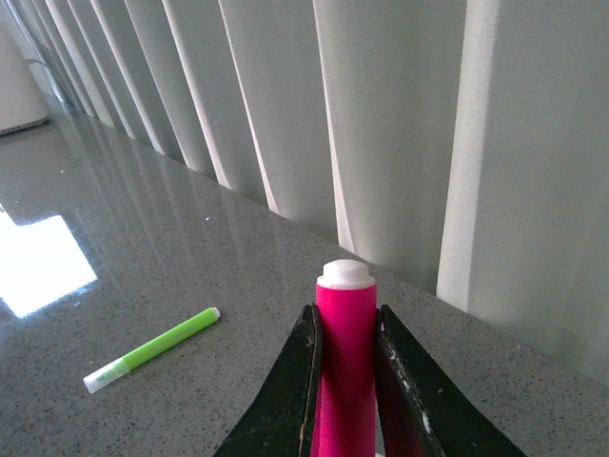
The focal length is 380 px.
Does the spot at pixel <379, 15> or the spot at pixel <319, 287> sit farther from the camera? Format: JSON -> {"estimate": "spot at pixel <379, 15>"}
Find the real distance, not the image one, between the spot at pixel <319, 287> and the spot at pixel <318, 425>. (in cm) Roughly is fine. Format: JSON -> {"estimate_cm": 4}
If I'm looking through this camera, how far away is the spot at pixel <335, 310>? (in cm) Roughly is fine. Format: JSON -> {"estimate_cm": 9}
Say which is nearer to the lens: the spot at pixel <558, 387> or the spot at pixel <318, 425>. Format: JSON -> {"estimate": "spot at pixel <318, 425>"}
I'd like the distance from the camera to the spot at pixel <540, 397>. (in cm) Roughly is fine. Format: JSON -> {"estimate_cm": 29}
